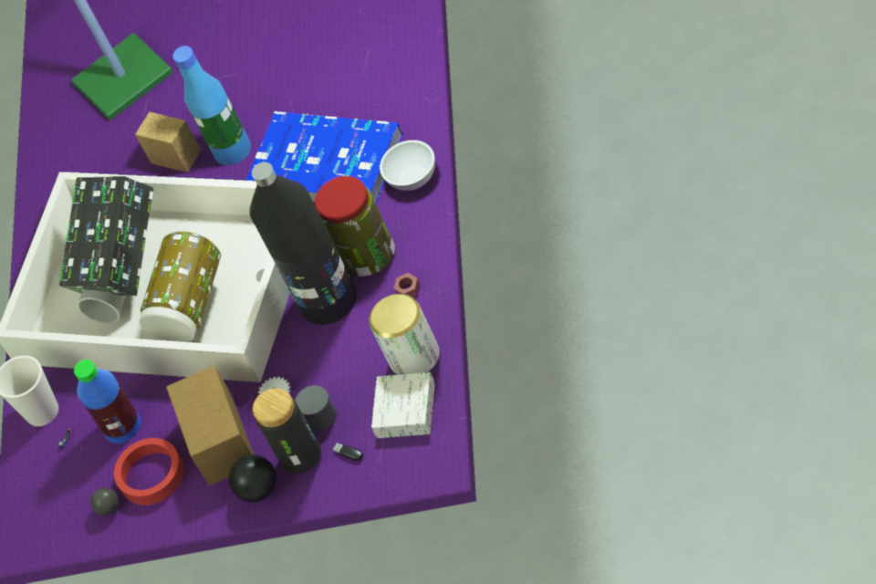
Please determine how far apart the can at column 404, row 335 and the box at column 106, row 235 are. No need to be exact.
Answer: 0.5 meters
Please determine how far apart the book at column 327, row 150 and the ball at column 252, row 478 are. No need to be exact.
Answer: 0.6 meters
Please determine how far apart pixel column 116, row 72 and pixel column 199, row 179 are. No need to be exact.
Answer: 0.3 meters
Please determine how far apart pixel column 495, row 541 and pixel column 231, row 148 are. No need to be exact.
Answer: 1.0 meters
